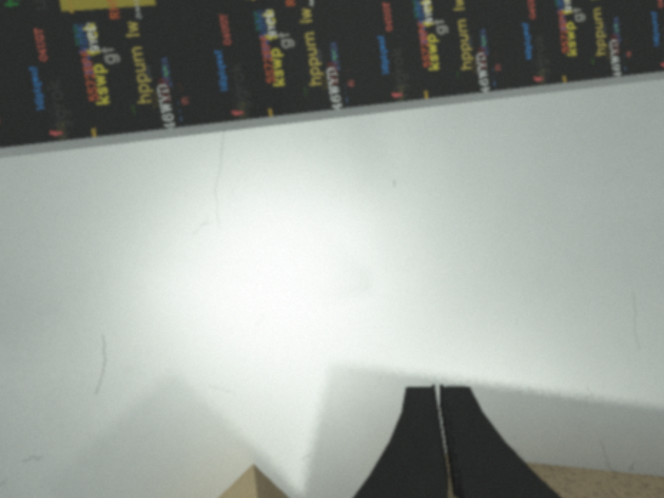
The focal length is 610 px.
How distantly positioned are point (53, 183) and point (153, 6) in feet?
2.106

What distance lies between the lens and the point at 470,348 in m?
0.137

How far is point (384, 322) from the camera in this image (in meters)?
0.133

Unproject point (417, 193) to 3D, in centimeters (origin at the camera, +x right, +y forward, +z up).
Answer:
(1.9, 13.1, 1.2)

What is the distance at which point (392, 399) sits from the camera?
135mm

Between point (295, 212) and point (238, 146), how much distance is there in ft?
0.058

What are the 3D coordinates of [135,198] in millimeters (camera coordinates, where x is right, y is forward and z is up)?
(-38, 121, 10)

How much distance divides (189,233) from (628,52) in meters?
0.843

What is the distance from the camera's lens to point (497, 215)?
0.135 metres

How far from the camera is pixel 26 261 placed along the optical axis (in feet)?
0.391

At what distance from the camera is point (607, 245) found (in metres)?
0.141

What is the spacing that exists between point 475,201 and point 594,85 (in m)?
0.040

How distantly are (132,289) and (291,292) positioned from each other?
31mm

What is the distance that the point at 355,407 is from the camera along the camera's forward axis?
0.439 feet

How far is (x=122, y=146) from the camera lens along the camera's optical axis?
0.394 ft

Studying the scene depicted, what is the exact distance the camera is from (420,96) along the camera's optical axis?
2.463ft

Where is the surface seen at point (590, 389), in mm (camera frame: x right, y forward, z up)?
(62, 144, -34)
